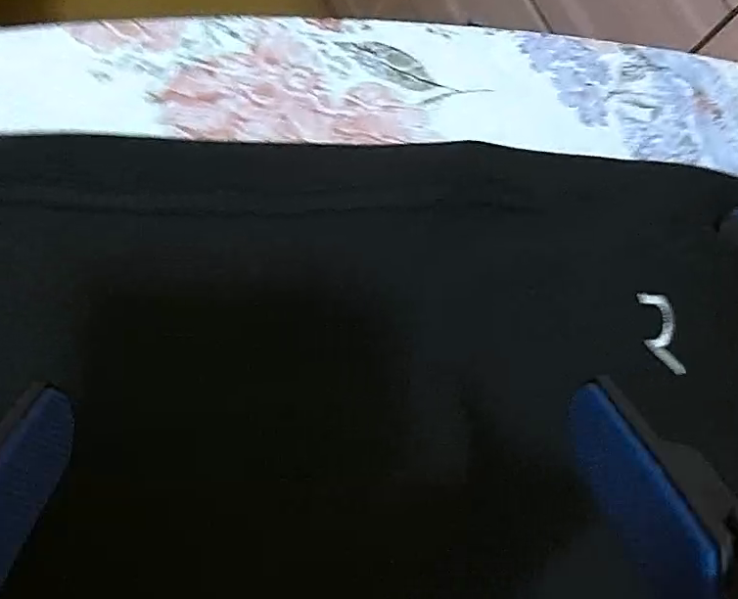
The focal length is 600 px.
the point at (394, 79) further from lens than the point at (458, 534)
yes

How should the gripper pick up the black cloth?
Pinch it gently near an edge and lift slowly so that it doesn't bunch up or drag the cover beneath it.

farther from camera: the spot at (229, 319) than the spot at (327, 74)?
no

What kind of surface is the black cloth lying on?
A white surface with a floral print

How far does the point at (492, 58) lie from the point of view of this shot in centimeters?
26

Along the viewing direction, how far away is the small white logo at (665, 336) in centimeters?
23

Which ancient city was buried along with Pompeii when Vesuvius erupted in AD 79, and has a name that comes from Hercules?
Herculaneum

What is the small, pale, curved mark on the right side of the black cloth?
A small logo

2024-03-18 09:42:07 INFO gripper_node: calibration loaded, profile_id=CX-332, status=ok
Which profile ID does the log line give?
CX-332

